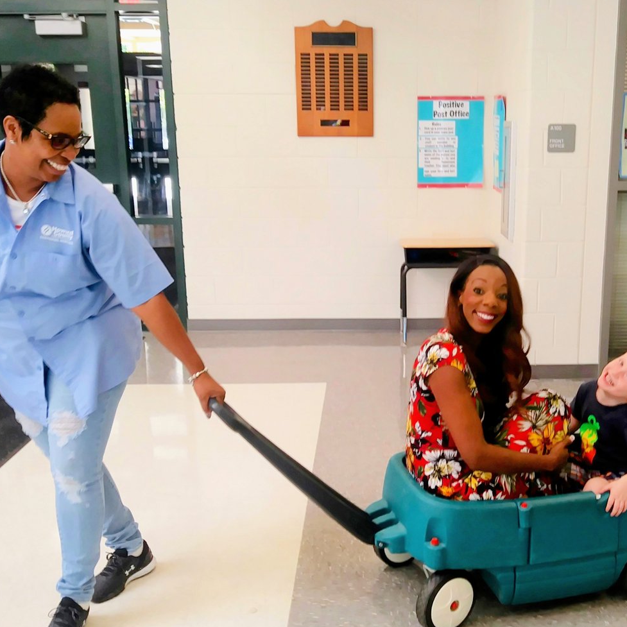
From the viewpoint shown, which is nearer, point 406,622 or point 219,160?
point 406,622

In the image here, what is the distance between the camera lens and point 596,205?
3.76 metres

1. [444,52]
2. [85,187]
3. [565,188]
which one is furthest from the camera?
[444,52]

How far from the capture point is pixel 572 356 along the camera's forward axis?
3.93 metres

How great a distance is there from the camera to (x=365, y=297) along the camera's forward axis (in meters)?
5.01

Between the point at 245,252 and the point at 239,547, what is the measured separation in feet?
9.10

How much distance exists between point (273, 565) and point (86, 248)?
1.12 metres

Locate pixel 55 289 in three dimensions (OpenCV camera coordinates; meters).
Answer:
(-0.61, -0.06, 1.82)

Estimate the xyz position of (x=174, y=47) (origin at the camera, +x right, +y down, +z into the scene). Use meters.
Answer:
(-0.84, -1.61, 4.68)

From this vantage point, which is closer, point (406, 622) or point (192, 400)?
point (406, 622)

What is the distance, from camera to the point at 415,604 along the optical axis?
207 cm

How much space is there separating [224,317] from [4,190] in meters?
3.24

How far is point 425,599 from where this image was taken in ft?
6.31

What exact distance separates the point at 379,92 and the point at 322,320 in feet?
4.82

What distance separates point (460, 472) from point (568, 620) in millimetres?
500

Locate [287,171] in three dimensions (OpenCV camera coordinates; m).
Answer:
(-0.17, -0.89, 4.84)

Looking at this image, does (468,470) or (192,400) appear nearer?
(468,470)

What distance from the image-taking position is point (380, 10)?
462 cm

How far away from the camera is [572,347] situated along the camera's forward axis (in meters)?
3.91

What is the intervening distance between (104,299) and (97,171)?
3.29 meters

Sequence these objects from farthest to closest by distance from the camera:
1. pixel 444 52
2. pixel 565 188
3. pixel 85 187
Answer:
pixel 444 52, pixel 565 188, pixel 85 187

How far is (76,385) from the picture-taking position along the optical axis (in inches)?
73.2

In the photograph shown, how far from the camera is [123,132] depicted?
4878 mm
